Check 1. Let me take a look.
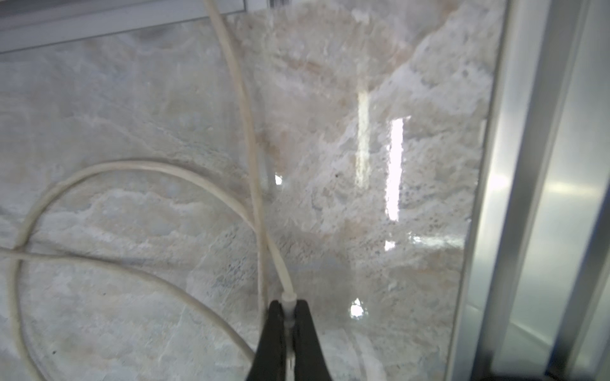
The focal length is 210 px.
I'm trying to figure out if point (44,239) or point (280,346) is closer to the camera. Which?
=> point (280,346)
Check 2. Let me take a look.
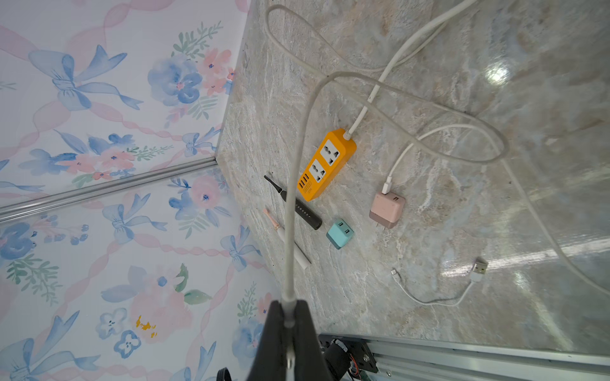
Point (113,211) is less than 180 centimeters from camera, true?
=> yes
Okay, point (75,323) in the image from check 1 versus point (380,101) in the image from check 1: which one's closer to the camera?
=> point (380,101) in the image from check 1
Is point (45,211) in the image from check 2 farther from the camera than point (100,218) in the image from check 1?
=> yes
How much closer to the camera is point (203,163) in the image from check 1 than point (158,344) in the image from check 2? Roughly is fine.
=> 55 centimeters
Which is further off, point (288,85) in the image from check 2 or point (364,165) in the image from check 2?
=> point (288,85) in the image from check 2
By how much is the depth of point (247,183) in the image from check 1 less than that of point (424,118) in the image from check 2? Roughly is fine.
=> 19 centimeters
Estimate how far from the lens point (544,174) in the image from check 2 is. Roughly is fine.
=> 22 centimeters
